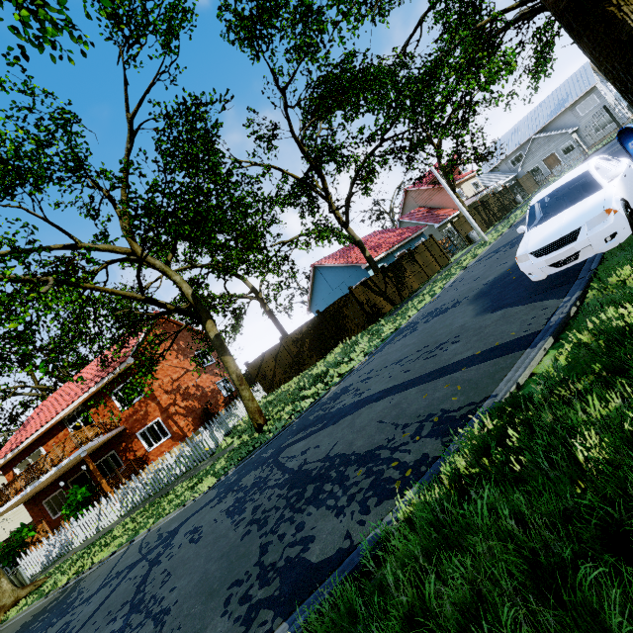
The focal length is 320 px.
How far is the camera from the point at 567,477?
6.83 ft

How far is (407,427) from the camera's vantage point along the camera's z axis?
4438 millimetres

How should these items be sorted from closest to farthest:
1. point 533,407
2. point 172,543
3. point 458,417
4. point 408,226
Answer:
1. point 533,407
2. point 458,417
3. point 172,543
4. point 408,226

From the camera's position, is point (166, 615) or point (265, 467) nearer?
point (166, 615)

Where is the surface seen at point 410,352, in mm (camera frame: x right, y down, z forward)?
(2386, 912, 7996)

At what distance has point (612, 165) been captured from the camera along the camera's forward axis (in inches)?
278

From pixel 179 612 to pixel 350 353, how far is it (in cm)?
1029

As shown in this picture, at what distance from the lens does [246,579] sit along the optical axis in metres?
3.62

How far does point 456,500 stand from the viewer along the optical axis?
7.84 ft

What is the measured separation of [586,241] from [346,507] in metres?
5.56

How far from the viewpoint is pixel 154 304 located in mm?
11062

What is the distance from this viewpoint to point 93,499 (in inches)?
723

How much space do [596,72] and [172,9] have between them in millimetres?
58020

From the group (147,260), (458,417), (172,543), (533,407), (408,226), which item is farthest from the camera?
(408,226)

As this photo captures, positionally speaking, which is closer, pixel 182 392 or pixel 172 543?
pixel 172 543

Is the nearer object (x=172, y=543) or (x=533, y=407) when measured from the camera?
(x=533, y=407)

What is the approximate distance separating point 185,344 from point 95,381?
271 inches

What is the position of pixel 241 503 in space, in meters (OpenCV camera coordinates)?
(-1.40, 3.52, 5.95)

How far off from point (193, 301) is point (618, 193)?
12.0m

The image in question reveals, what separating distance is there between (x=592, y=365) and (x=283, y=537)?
12.6 feet

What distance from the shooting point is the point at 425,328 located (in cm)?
939

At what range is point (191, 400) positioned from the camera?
22125 millimetres

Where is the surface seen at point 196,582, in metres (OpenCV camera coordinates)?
(-1.64, 3.63, 4.33)
